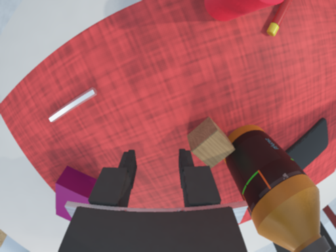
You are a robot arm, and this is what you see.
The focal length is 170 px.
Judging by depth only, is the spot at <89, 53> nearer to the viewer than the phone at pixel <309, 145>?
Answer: Yes
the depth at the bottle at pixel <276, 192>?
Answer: Around 10.5cm
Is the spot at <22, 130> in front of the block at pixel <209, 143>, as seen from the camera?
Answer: No
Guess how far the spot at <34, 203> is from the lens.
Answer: Around 26.6cm
